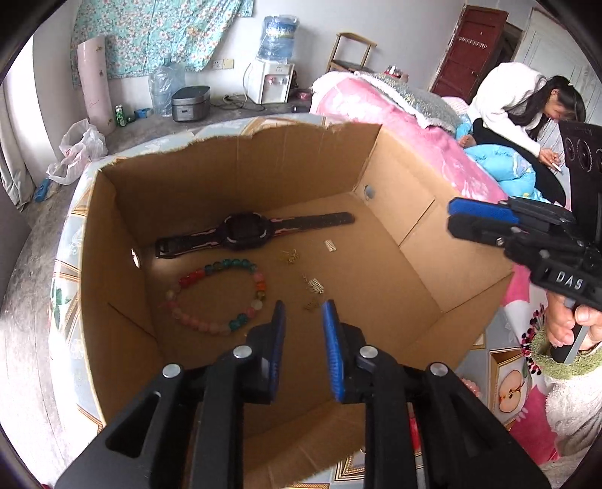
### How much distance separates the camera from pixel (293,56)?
138.2 centimetres.

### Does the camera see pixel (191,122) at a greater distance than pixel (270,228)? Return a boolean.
True

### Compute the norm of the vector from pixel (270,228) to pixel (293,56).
195.5 centimetres.

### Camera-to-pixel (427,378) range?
6.1 centimetres.

